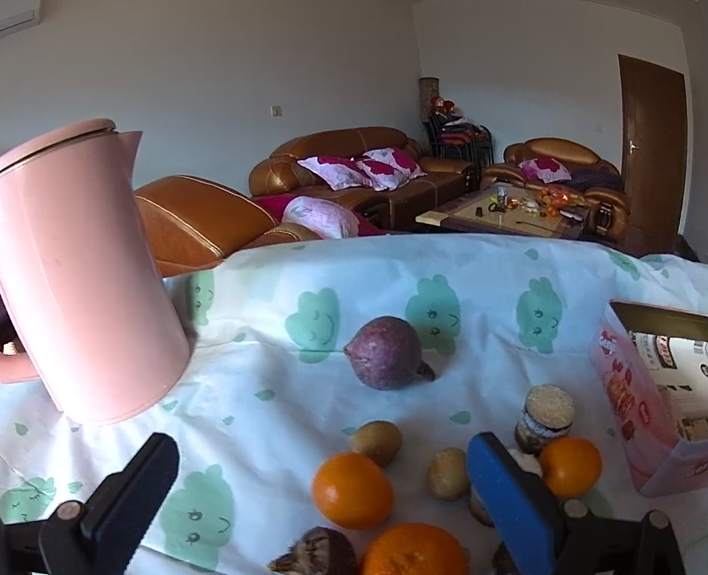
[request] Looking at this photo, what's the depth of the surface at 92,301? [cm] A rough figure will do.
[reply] 18 cm.
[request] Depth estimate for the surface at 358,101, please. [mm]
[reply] 3200 mm.
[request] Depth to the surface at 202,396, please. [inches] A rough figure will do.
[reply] 9 in.
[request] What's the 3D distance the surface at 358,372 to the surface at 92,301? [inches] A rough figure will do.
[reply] 7 in.
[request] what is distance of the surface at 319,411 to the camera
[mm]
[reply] 211 mm.
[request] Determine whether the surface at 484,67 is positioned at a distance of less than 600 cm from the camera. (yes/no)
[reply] Yes.
